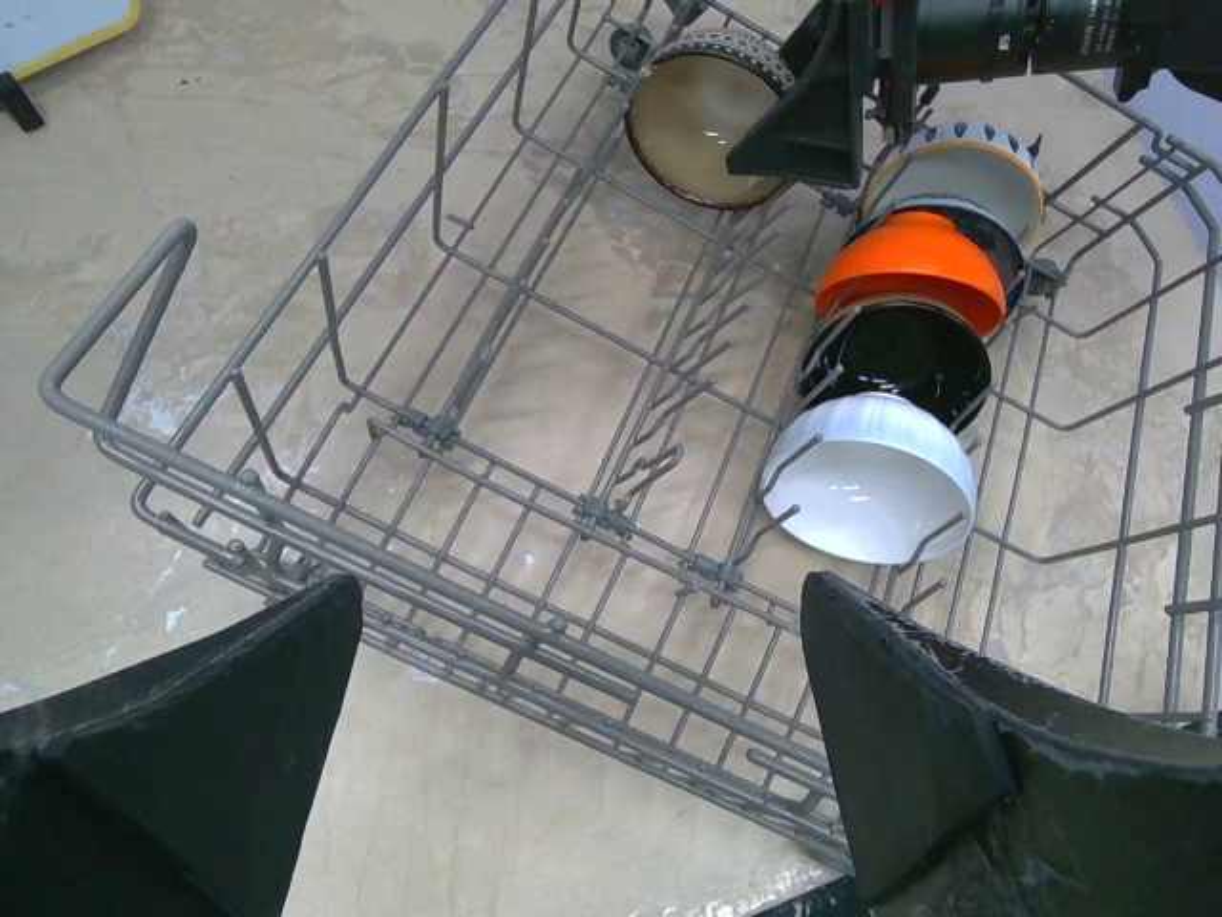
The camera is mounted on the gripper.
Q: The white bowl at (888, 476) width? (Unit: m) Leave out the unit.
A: 0.115
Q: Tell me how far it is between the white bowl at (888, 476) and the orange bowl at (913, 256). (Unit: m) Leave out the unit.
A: 0.126
